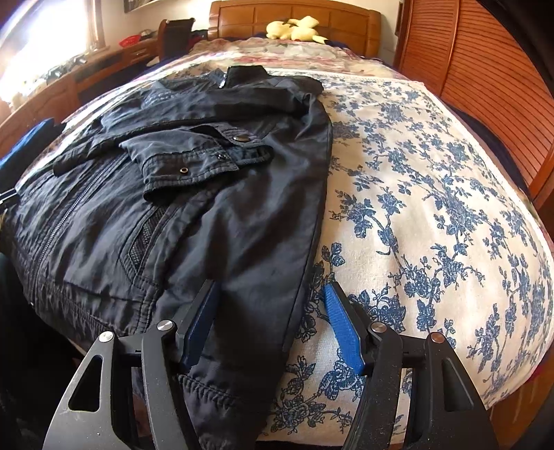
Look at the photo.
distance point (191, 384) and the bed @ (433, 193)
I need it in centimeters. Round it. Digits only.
28
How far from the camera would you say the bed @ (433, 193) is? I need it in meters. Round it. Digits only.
0.20
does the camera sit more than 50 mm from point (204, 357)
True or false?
true
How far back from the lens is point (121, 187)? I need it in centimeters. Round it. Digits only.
17
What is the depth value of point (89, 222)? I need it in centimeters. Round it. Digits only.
14
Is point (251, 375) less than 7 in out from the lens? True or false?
true
